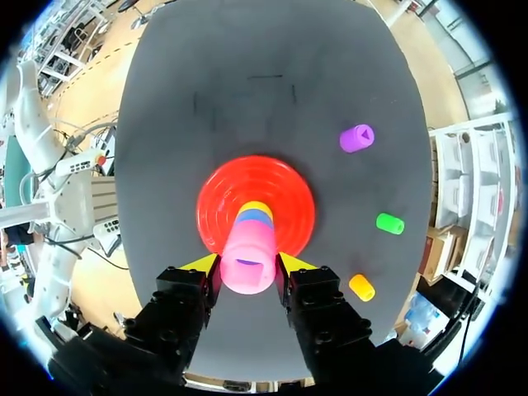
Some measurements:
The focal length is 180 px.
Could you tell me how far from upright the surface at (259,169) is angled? 89 degrees
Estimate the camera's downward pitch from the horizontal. 83 degrees
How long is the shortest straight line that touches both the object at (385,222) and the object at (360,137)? 5 inches
